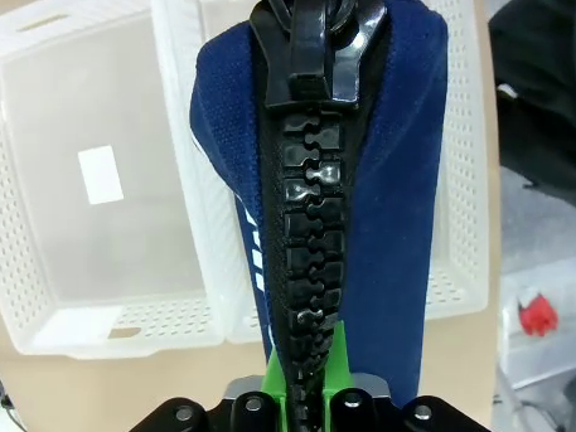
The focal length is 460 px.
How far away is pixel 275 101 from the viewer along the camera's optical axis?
0.088 metres

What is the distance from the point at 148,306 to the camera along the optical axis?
416 millimetres

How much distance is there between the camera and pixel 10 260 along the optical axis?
37.7 cm

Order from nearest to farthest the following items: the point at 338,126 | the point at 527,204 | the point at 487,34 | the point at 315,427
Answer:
the point at 338,126, the point at 315,427, the point at 487,34, the point at 527,204

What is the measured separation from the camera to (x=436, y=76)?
4.07 inches

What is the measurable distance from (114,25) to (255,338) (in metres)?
0.289

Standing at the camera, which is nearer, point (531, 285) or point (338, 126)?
point (338, 126)

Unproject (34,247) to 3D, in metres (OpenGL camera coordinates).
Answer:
(-0.257, -0.031, -0.414)

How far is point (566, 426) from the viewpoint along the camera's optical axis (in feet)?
4.829

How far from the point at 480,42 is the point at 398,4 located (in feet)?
0.988

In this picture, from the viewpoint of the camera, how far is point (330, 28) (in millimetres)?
90

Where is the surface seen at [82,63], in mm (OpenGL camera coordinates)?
(-183, 135, -363)

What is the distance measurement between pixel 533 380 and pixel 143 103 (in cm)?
144.5

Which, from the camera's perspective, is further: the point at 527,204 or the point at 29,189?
the point at 527,204

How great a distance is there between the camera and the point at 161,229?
1.332ft

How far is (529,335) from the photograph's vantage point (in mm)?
1347

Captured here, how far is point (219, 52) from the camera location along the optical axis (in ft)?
0.338

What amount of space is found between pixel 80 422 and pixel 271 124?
547 millimetres

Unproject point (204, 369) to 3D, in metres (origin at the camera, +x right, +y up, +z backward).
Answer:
(-0.087, -0.159, -0.452)

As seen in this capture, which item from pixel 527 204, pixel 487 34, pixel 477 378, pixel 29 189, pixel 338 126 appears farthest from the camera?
pixel 527 204

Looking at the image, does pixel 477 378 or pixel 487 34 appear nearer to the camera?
pixel 487 34

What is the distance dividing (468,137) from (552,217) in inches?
47.57

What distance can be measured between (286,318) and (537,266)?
1496 mm
